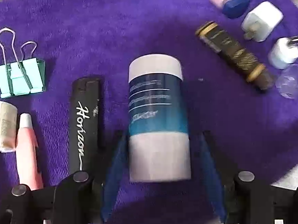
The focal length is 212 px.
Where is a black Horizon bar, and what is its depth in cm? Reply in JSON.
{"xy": [83, 122], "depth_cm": 12.9}
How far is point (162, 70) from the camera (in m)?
0.121
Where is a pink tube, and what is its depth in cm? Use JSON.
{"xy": [27, 146], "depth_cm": 11.6}
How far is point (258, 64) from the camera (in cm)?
16.6
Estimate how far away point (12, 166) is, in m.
0.117
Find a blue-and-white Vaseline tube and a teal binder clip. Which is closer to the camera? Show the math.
Blue-and-white Vaseline tube: at (157, 117), depth ≈ 10.6 cm
Teal binder clip: at (20, 75), depth ≈ 13.4 cm
Depths: 10.6 < 13.4
Closer to the camera: blue-and-white Vaseline tube
